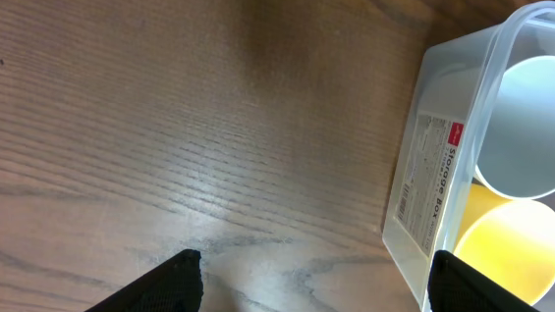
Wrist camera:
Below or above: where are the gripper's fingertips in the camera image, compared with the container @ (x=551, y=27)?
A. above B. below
B.
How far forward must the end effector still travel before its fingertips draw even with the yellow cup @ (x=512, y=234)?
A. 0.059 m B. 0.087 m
B.
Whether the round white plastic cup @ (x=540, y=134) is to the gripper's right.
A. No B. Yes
B.
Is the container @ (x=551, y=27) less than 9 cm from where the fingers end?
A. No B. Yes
A.
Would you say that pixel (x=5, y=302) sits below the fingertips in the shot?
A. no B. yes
B.
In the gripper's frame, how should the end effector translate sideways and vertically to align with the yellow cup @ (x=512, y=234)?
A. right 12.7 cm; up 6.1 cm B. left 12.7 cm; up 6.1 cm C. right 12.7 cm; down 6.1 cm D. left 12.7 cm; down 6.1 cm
C.
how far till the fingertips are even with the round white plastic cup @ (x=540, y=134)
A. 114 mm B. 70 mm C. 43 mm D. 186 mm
A.
